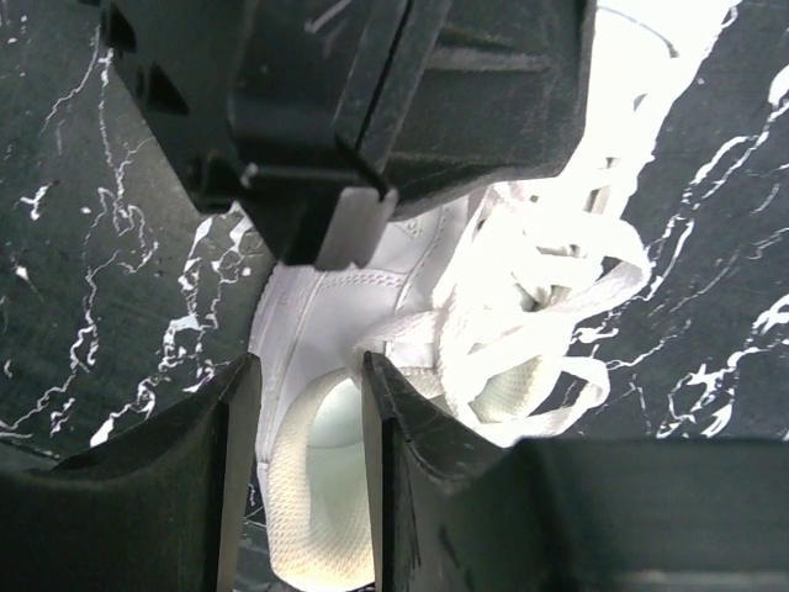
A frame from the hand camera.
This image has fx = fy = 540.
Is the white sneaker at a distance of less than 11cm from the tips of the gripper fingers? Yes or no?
Yes.
